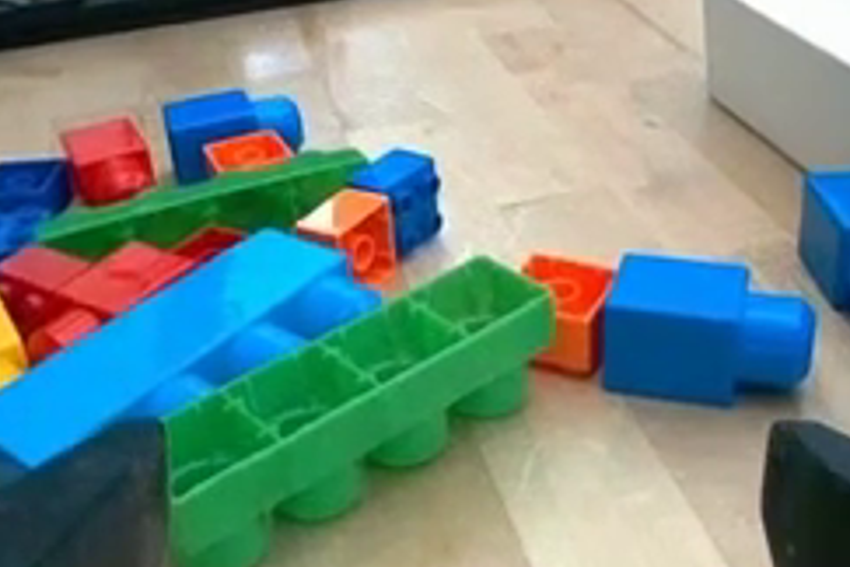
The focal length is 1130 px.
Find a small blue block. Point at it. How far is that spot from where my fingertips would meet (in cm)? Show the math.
Where the fingertips would meet: at (470, 464), depth ~ 10.9 cm
Small blue block: at (397, 176), depth ~ 42.0 cm
Ahead = object depth - fingertip depth = 42.0 - 10.9 = 31.1 cm
Right of the fingertips ~ 0.3 cm
Down from the fingertips ~ -5.4 cm
Distance = sqrt(ahead**2 + right**2 + down**2) = sqrt(31.1**2 + 0.3**2 + (-5.4)**2) = 31.6 cm
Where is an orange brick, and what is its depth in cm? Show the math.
Pixel: (575, 281)
Edge pixels: (553, 364), (570, 260)
Size in pixels = sqrt((570 - 553)**2 + (364 - 260)**2) = 105 px
Physical size ~ 3.5 cm
Depth = focal length * physical size / size in pixels = 1130 * 3.5 / 105 = 37.7 cm
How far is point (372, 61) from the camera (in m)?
0.628
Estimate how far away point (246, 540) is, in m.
0.287
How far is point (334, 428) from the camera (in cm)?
29.1
